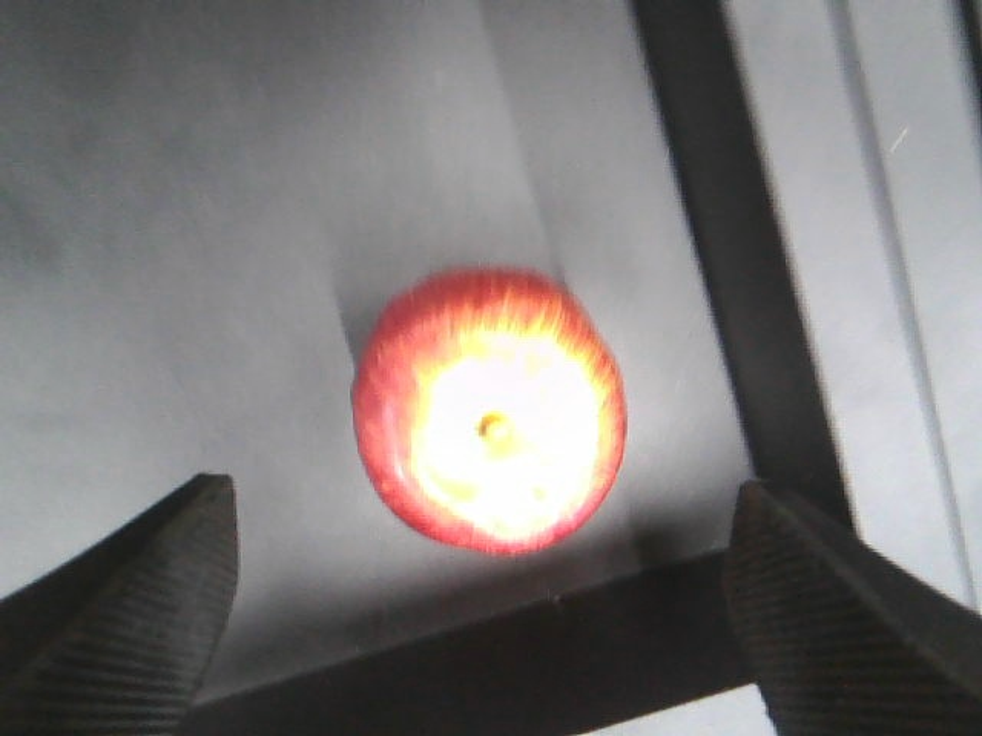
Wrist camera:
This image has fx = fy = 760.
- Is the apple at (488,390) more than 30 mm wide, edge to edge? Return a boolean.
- True
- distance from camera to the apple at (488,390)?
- 18.7 cm
